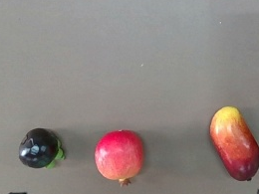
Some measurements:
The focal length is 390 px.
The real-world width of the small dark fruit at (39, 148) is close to 6.3 cm.
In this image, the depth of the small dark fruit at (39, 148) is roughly 59.2 cm.
